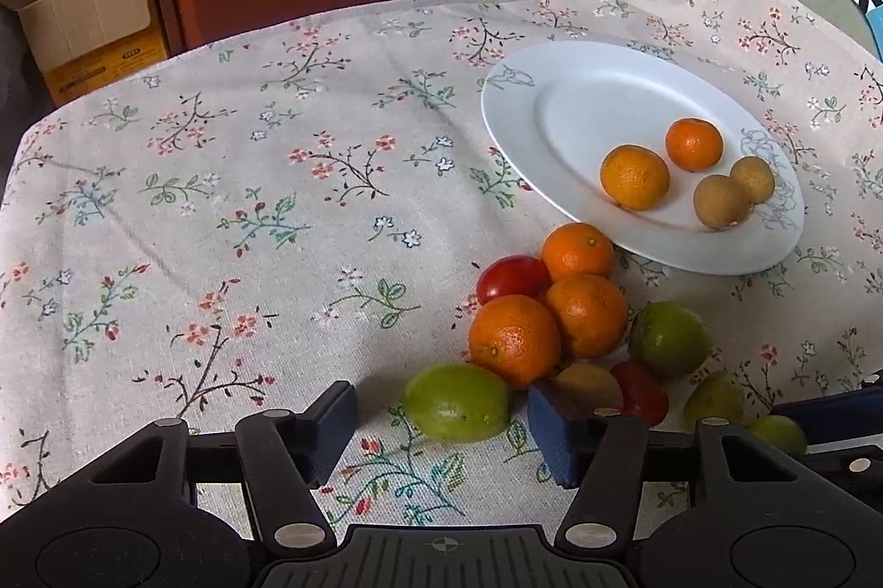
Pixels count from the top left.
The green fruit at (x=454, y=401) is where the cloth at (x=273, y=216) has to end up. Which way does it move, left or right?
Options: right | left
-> right
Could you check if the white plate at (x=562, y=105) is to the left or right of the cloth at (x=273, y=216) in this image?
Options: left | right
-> right
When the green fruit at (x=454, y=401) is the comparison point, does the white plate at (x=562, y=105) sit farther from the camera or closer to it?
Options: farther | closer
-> farther
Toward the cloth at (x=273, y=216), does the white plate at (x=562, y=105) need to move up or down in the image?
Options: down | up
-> down
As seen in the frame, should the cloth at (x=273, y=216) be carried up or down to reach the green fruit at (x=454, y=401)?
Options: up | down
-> down
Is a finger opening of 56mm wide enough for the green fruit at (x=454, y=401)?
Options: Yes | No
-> Yes
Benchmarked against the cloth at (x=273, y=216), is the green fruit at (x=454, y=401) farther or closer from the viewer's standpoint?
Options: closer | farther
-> closer
